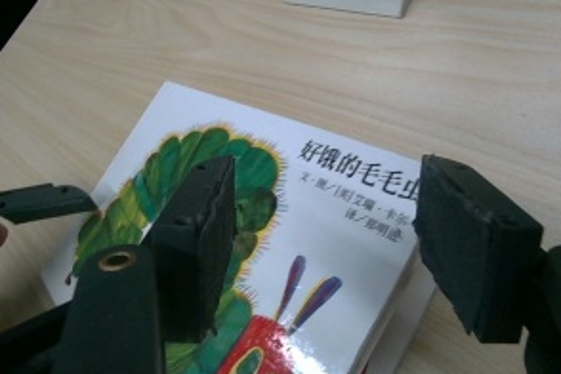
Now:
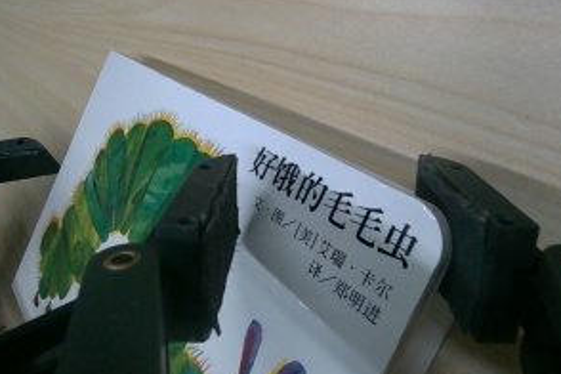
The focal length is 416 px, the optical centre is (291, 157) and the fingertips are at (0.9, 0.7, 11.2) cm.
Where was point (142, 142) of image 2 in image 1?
[197, 144]
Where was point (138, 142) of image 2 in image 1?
[193, 145]
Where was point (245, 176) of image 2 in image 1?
[293, 160]
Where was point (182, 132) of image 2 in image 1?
[237, 135]
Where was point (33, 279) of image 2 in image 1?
[67, 262]
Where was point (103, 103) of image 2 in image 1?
[158, 118]
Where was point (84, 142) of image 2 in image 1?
[135, 148]
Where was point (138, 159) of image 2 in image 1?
[192, 157]
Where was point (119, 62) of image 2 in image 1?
[173, 87]
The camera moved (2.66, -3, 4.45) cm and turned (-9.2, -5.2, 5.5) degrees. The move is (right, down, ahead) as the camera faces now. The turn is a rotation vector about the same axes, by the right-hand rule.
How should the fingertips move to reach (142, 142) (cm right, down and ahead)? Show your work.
Match in image 1: (197, 144)
Lens distortion: small
Without the rotation = (197, 144) rotated by (9.2, 5.2, -5.5) degrees = (231, 84)
Shift in x = 231 − 142 = 89 px
Pixels from centre = 231 − 291 = -60 px
Depth = (focal length × move right − pixels from centre × move ahead) / shift = (416 × 2.66 − (-60) × 4.45) / 89 = (1106.56 − (-267)) / 89 = 1373.56 / 89 = 15.4 cm
Right of the camera = (x − centre x) × depth / focal length = (142 − 291) × 15.4 / 416 = -5.5 cm
Down from the camera = (y − centre y) × depth / focal length = (142 − 157) × 15.4 / 416 = -0.6 cm
From the fingertips = (right, down, depth) − fingertips = (-5.5, -0.6, 15.4) − (0.9, 0.7, 11.2) = (-6.4, -1.3, 4.2) cm
Would closing now pinch that exact spot? no
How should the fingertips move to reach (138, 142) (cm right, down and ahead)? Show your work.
Match in image 1: (193, 145)
Lens distortion: small
Without the rotation = (193, 145) rotated by (9.2, 5.2, -5.5) degrees = (227, 86)
Shift in x = 227 − 138 = 89 px
Pixels from centre = 227 − 291 = -64 px
Depth = (focal length × move right − pixels from centre × move ahead) / shift = (416 × 2.66 − (-64) × 4.45) / 89 = (1106.56 − (-284.8)) / 89 = 1391.36 / 89 = 15.6 cm
Right of the camera = (x − centre x) × depth / focal length = (138 − 291) × 15.6 / 416 = -5.7 cm
Down from the camera = (y − centre y) × depth / focal length = (142 − 157) × 15.6 / 416 = -0.6 cm
From the fingertips = (right, down, depth) − fingertips = (-5.7, -0.6, 15.6) − (0.9, 0.7, 11.2) = (-6.6, -1.3, 4.4) cm
Would closing now pinch that exact spot? no
